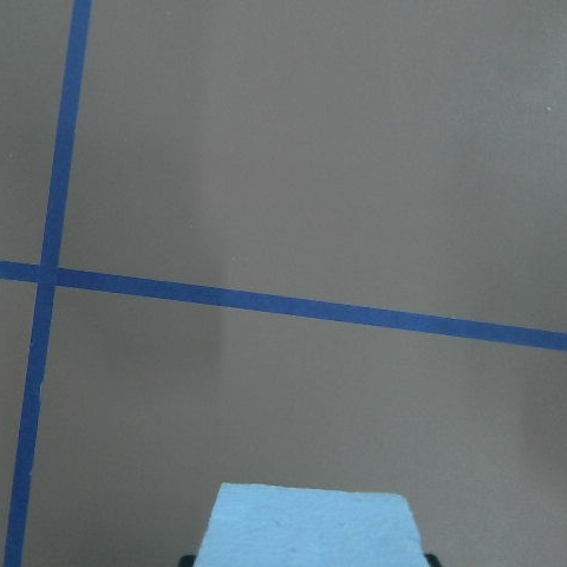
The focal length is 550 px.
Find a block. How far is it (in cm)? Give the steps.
Location: (264, 526)
Endpoints: (208, 525), (415, 525)
Apparent size = 415 − 208 = 207 px
Real size ≈ 5.4 cm
Distance from the camera = focal length × real size / apparent size = 550 × 5.4 / 207 = 14.3 cm
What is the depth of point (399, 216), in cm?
31.0
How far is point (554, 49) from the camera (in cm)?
31.1
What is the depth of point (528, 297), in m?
0.31
